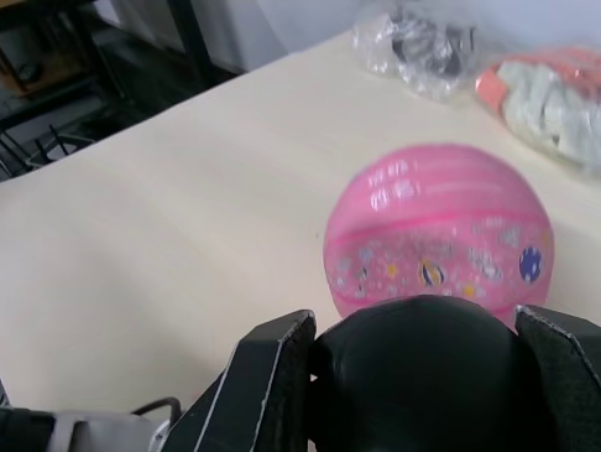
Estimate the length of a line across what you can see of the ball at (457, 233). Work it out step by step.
Real size ≈ 15.6 cm
Opposite edges: (326, 226), (553, 239)
Size in the image = √((553 - 326)² + (239 - 226)²) = 227 px
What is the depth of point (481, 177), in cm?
30.8
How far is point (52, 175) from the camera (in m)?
0.660
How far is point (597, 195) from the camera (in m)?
0.508
